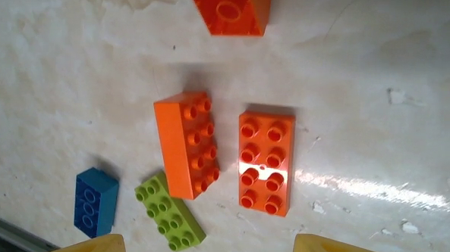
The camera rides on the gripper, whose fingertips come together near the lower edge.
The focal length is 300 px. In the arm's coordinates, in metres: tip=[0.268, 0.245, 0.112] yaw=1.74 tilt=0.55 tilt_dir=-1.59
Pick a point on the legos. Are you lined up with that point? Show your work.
Legos: pixel (267, 163)
Where the gripper would land: (292, 149)
Gap right in the picture ≈ -0.013 m
Gap up in the picture ≈ -0.009 m
Picture right, in the arm's axes = (cos(yaw), sin(yaw)) = (cos(1.74), sin(1.74)) = (-0.168, 0.986)
Picture up, in the arm's axes = (-sin(yaw), cos(yaw)) = (-0.986, -0.168)
Move = gap right × picture right + gap up × picture up = -0.013 × (-0.168, 0.986) + (-0.009) × (-0.986, -0.168) = (0.011, -0.011) m
Goal = tip + move = (0.268, 0.245) + (0.011, -0.011) = (0.279, 0.234) m
Distance to move = √(0.011² + (-0.011)²) = 0.016 m
Lined up (within 0.02 m)? 0.016 < 0.02, so yes
